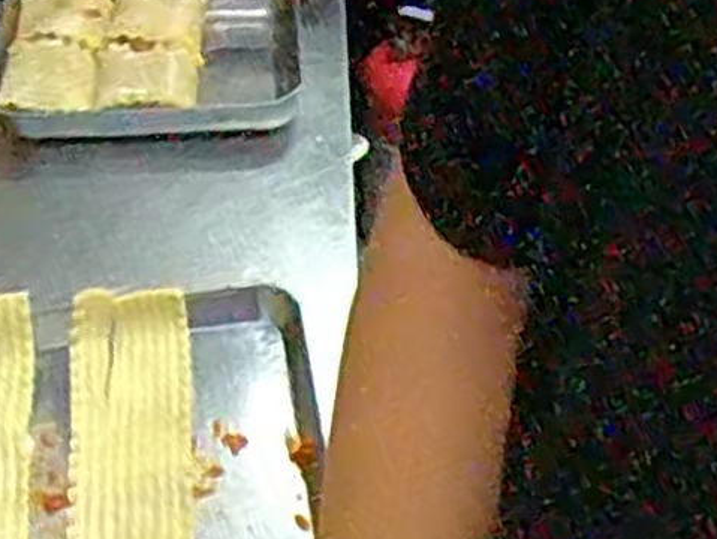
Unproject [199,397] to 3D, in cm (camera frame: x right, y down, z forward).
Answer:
(-10.5, 8.4, 73.2)

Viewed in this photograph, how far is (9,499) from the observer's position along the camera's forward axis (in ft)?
2.231

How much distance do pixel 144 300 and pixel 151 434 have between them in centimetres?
9.5

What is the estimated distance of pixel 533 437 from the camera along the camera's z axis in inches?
16.47

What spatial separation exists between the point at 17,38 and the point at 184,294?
0.299 m

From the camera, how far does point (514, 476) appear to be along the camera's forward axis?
0.419 meters

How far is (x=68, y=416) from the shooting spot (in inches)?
28.30

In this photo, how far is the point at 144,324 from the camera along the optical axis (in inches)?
29.54

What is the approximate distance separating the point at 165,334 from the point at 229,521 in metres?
0.140

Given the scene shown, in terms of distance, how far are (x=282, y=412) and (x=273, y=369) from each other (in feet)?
0.111

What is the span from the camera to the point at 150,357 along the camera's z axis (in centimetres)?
74.2

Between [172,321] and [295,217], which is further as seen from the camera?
[295,217]

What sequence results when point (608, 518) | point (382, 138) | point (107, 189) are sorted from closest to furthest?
point (608, 518), point (107, 189), point (382, 138)

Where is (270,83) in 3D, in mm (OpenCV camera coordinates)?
(-79, -167, 987)

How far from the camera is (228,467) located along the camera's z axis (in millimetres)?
707

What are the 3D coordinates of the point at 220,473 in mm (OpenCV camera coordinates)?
(-87, 129, 703)

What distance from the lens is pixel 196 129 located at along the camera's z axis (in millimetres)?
882

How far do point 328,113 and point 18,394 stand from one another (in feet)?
1.119

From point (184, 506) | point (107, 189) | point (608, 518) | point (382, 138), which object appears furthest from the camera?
point (382, 138)

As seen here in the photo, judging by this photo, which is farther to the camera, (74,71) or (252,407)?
(74,71)

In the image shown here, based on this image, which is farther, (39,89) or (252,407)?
(39,89)

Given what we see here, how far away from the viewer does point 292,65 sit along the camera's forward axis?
990mm

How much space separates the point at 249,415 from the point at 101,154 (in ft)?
0.867
